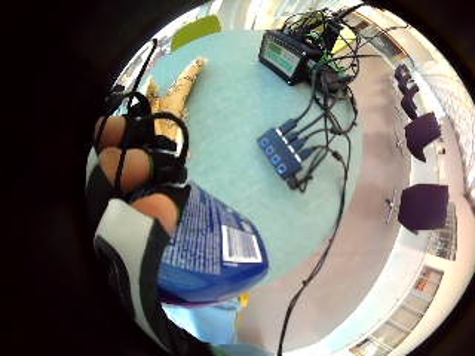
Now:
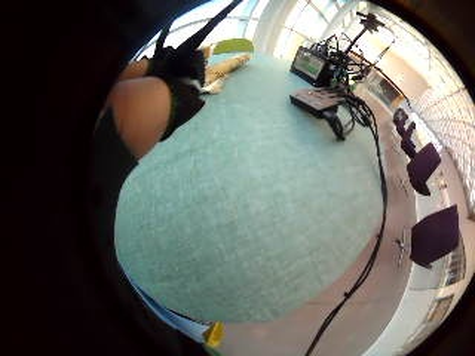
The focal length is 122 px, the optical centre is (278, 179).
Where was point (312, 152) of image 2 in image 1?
[277, 208]
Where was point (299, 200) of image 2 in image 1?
[269, 242]
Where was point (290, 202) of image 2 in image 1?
[264, 244]
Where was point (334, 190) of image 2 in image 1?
[293, 230]
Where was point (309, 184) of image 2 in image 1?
[275, 232]
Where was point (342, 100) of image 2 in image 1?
moved
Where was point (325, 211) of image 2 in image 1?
[286, 243]
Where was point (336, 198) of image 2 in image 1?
[294, 234]
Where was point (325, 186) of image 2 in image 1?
[286, 229]
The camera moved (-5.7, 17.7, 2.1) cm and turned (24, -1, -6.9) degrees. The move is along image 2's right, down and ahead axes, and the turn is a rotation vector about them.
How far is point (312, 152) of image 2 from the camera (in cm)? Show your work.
Same point in image 1: (277, 208)
Lens distortion: small
Without the rotation = (277, 208) rotated by (-24, 1, 6.9) degrees = (271, 272)
Parallax in y = 272 - 152 = 120 px
Pixels from centre = 272 - 179 = 93 px
Depth = (focal length * move down - pixels from centre * move ahead) / parallax = (122 * 17.7 - 93 * 2.1) / 120 = (2159.4 - 195.3) / 120 = 1964.1 / 120 = 16.4 cm
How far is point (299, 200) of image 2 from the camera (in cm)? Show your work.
Same point in image 1: (269, 242)
Lens distortion: too large to triangulate
Depth by eye ~ 13.0 cm
